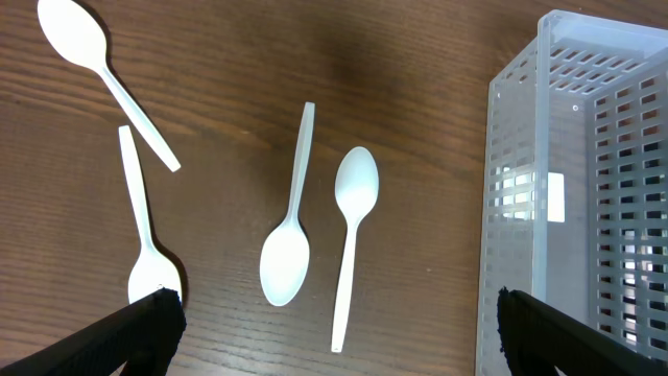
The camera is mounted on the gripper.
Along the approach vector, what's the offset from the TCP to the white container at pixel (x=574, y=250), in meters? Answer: 0.182
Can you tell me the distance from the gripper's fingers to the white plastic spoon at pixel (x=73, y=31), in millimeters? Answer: 323
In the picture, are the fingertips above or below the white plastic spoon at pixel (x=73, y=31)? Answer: below
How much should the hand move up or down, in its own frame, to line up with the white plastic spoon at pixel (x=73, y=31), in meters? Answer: up by 0.067
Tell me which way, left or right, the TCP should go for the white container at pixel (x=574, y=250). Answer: right
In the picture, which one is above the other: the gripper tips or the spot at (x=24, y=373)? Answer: the gripper tips
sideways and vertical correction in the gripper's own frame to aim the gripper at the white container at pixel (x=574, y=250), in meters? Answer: right by 0.218 / down by 0.114
